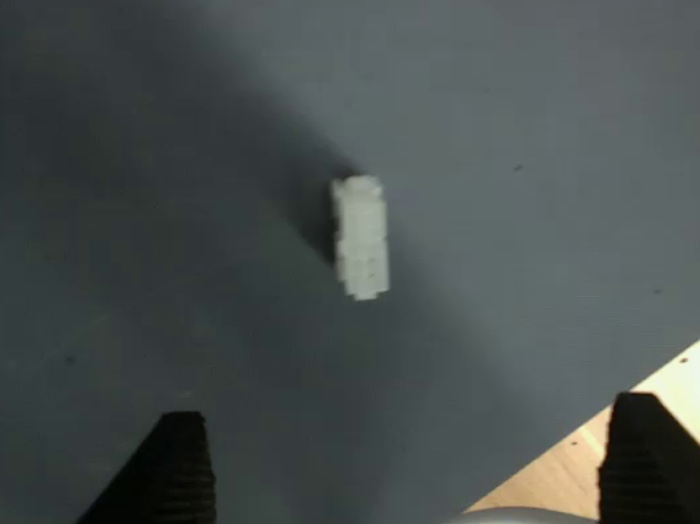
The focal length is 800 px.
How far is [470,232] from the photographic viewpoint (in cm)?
22.7

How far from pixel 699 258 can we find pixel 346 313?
105 millimetres

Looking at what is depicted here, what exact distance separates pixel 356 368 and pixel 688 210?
0.106m

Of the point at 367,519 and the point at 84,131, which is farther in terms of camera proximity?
the point at 84,131

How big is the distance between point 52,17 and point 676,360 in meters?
0.200

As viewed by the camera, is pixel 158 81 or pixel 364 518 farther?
pixel 158 81

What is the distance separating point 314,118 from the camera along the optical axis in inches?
8.40

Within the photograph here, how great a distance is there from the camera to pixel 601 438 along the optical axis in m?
0.251

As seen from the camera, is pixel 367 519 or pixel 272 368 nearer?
pixel 367 519

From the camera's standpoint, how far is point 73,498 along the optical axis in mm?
239

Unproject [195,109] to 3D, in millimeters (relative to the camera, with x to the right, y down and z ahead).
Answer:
(-40, -40, 209)

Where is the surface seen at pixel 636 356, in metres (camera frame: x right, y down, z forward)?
(0.087, 0.028, 0.244)

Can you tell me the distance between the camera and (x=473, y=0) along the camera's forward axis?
0.684ft

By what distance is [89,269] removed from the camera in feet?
0.719

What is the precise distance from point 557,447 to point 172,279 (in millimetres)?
128

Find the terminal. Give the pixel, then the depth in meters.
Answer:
[359,236], 0.202 meters

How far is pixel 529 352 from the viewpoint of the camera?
0.240 meters

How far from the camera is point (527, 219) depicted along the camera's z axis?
0.228 metres
